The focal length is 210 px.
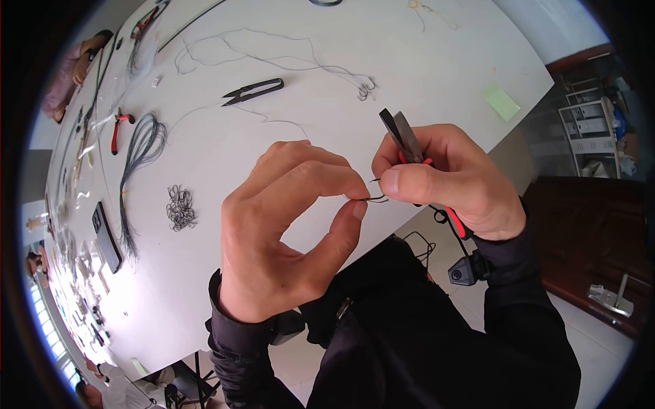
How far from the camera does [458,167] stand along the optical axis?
4.74 inches

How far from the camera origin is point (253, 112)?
0.250 meters

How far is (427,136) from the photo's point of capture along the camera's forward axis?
0.125m

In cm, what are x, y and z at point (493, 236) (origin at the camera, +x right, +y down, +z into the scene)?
(13.1, 1.8, 14.5)

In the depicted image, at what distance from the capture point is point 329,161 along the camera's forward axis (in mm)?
116

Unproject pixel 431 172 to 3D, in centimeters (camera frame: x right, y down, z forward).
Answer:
(4.7, -2.2, 10.1)

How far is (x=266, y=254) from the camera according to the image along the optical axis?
9.7 centimetres

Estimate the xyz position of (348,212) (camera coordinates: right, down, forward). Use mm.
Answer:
(4, -2, 124)

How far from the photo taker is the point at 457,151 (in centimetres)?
11.8

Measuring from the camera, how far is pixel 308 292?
117 mm

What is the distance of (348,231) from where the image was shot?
0.120 metres

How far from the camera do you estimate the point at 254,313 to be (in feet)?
0.384
